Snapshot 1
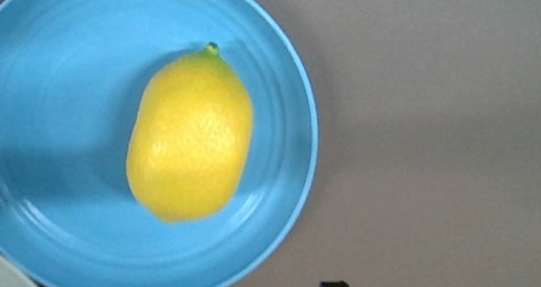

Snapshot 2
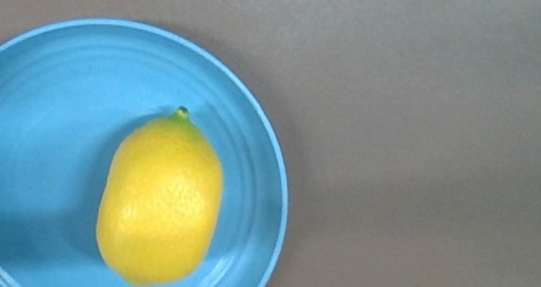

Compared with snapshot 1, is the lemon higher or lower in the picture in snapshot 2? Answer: lower
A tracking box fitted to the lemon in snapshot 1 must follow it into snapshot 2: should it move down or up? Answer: down
